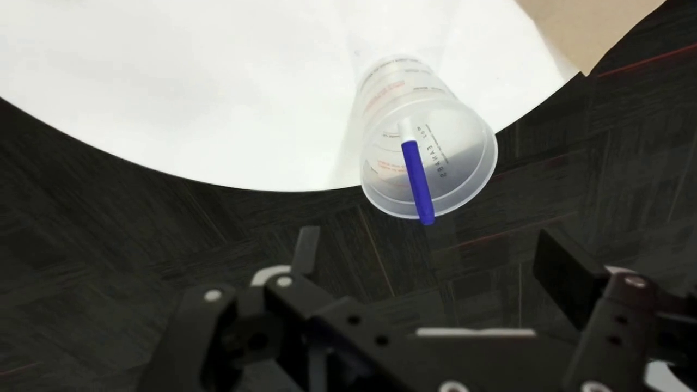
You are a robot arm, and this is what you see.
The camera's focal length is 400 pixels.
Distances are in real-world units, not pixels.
Q1. What's the straight distance from the spot at pixel x=488, y=304 over to the spot at pixel x=379, y=163? Reply in plain English.
A1. It comes to 1.94 meters.

Q2. Say which is nearer to the lens: the spot at pixel x=173, y=153 or the spot at pixel x=488, y=304. Reply in plain English.
A2. The spot at pixel x=173, y=153, by the look of it.

Q3. The spot at pixel x=190, y=287 nearer to the lens than the spot at pixel x=668, y=80?
A3. No.

